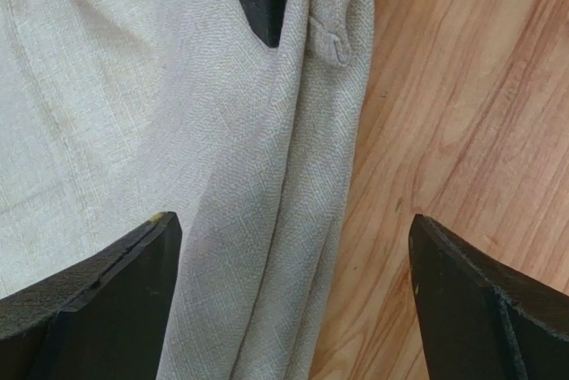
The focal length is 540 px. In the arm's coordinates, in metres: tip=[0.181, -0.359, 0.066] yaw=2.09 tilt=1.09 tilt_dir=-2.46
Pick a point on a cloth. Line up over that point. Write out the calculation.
Cloth: pixel (63, 99)
Where the gripper would land: (320, 237)
Error right in the picture ≈ -0.128 m
Error up in the picture ≈ 0.065 m
Picture right, in the arm's axes = (cos(yaw), sin(yaw)) = (cos(2.09), sin(2.09)) = (-0.496, 0.868)
Picture up, in the arm's axes = (-sin(yaw), cos(yaw)) = (-0.868, -0.496)
Move = error right × picture right + error up × picture up = -0.128 × (-0.496, 0.868) + 0.065 × (-0.868, -0.496) = (0.007, -0.143) m
Target = tip + move = (0.181, -0.359) + (0.007, -0.143) = (0.188, -0.502) m
Distance to move = √(0.007² + (-0.143)²) = 0.143 m
Lined up before the move (within 0.02 m)? 0.143 ≥ 0.02, so no
